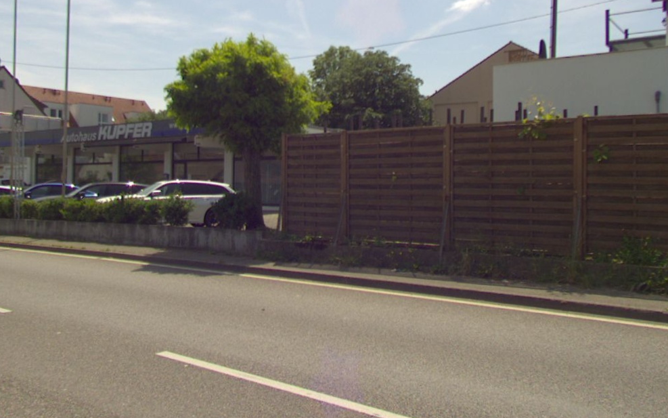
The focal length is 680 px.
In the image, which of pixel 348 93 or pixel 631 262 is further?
pixel 348 93

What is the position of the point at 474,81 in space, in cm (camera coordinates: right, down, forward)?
(1194, -1064, 5846)

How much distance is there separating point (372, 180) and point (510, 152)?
2298mm

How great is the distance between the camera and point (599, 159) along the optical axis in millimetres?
8961

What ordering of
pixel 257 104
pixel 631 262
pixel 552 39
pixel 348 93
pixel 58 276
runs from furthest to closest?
pixel 348 93 > pixel 552 39 > pixel 257 104 > pixel 58 276 > pixel 631 262

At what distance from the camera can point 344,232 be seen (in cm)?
1131

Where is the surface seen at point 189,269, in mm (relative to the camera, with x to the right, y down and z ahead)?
(-2489, 1008, 11487)

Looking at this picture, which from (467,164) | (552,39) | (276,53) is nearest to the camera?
(467,164)

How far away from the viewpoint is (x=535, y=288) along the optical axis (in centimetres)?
851

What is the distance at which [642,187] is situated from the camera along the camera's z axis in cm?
880

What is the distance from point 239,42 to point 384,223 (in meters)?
5.19

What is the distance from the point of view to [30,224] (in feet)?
58.1

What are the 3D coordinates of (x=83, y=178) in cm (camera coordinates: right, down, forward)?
(-1612, -190, 4215)

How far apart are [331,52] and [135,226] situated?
2470 inches

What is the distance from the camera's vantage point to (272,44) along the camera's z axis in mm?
14090

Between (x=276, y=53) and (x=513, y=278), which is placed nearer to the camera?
(x=513, y=278)

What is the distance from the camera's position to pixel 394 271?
33.8 ft

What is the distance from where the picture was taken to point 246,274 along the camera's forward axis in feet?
35.4

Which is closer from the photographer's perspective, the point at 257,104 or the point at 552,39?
the point at 257,104

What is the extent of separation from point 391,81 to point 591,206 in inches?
1714

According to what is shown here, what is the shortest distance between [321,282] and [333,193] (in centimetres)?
205

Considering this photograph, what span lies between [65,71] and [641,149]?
48.7 ft

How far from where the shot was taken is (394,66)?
5295 centimetres
